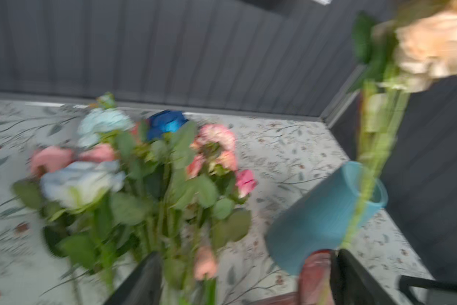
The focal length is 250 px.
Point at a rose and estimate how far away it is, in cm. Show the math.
Position in the image: (74, 186)
Endpoints: (75, 162), (92, 204)
Size in the image = sqrt((92 - 75)**2 + (204 - 162)**2) = 45 px
Physical size ~ 5.3 cm
Depth = focal length * physical size / size in the image = 250 * 5.3 / 45 = 29.4 cm
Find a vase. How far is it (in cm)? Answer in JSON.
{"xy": [308, 229], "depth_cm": 37.3}
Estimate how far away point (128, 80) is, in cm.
55.0
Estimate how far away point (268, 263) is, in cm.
44.3
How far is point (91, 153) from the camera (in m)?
0.36
